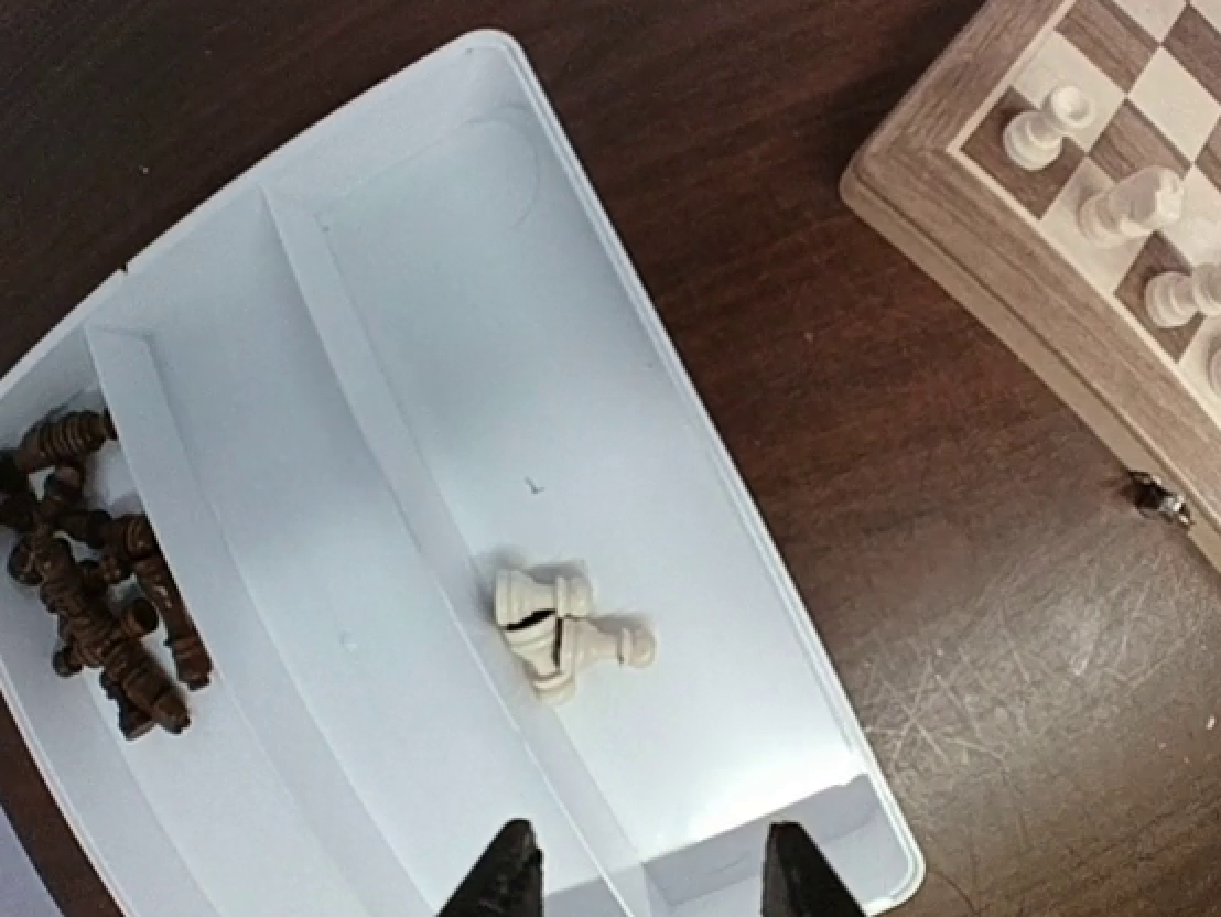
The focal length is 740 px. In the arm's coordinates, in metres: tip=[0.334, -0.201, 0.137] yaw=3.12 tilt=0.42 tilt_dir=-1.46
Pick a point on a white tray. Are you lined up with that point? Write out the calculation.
White tray: at (389, 378)
Where the gripper would land: (678, 648)
Error right in the image ≈ -0.089 m
Error up in the image ≈ 0.082 m
Image right, in the arm's axes = (cos(yaw), sin(yaw)) = (cos(3.12), sin(3.12)) = (-1.000, 0.022)
Image up, in the arm's axes = (-sin(yaw), cos(yaw)) = (-0.022, -1.000)
Move = error right * image right + error up * image up = -0.089 * (-1.000, 0.022) + 0.082 * (-0.022, -1.000) = (0.087, -0.084) m
Goal = tip + move = (0.334, -0.201) + (0.087, -0.084) = (0.421, -0.285) m
Length of the move = sqrt(0.087^2 + (-0.084)^2) = 0.121 m
Lined up (within 0.02 m)? 0.121 >= 0.02, so no
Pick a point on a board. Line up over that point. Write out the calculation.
Board: at (1191, 25)
Where the gripper would land: (678, 648)
Error right in the image ≈ 0.179 m
Error up in the image ≈ 0.206 m
Image right, in the arm's axes = (cos(yaw), sin(yaw)) = (cos(3.12), sin(3.12)) = (-1.000, 0.022)
Image up, in the arm's axes = (-sin(yaw), cos(yaw)) = (-0.022, -1.000)
Move = error right * image right + error up * image up = 0.179 * (-1.000, 0.022) + 0.206 * (-0.022, -1.000) = (-0.184, -0.202) m
Goal = tip + move = (0.334, -0.201) + (-0.184, -0.202) = (0.150, -0.403) m
Length of the move = sqrt((-0.184)^2 + (-0.202)^2) = 0.273 m
Already lined up (within 0.02 m)? 0.273 >= 0.02, so no
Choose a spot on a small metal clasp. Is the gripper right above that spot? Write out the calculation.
Small metal clasp: at (1158, 503)
Where the gripper would land: (678, 648)
Error right in the image ≈ 0.154 m
Error up in the image ≈ 0.043 m
Image right, in the arm's axes = (cos(yaw), sin(yaw)) = (cos(3.12), sin(3.12)) = (-1.000, 0.022)
Image up, in the arm's axes = (-sin(yaw), cos(yaw)) = (-0.022, -1.000)
Move = error right * image right + error up * image up = 0.154 * (-1.000, 0.022) + 0.043 * (-0.022, -1.000) = (-0.155, -0.040) m
Goal = tip + move = (0.334, -0.201) + (-0.155, -0.040) = (0.179, -0.241) m
Length of the move = sqrt((-0.155)^2 + (-0.040)^2) = 0.160 m
Lined up (within 0.02 m)? 0.160 >= 0.02, so no
